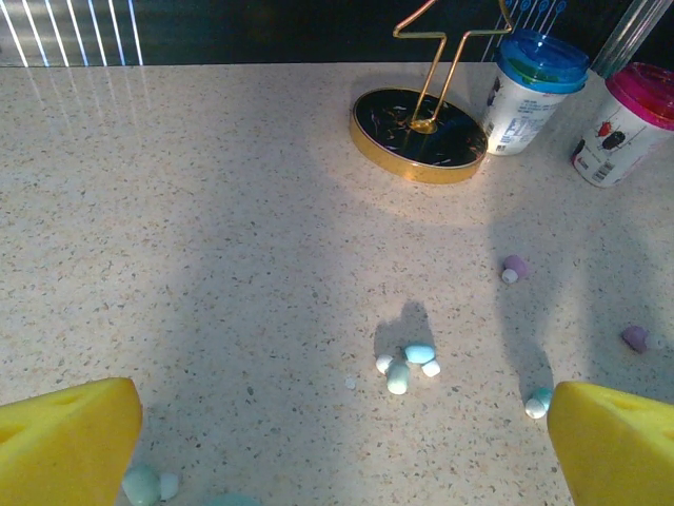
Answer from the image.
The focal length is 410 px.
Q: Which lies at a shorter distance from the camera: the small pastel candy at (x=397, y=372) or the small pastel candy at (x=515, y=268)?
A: The small pastel candy at (x=397, y=372)
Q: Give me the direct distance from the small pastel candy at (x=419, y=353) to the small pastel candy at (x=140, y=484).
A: 7.0 inches
